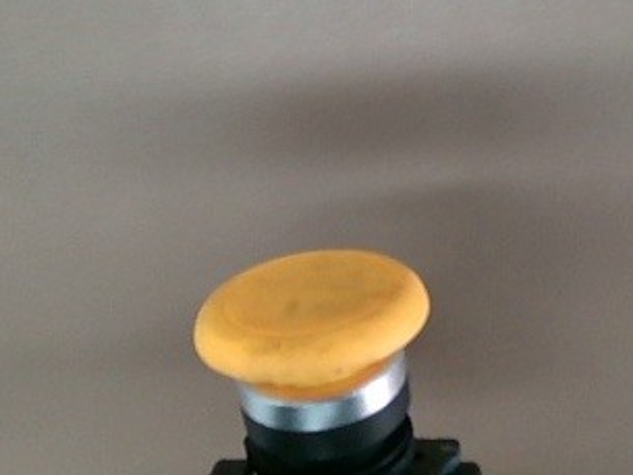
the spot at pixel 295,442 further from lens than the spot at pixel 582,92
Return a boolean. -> False
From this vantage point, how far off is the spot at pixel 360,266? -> 15.2 cm.
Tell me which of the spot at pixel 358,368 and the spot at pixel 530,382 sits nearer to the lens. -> The spot at pixel 358,368.
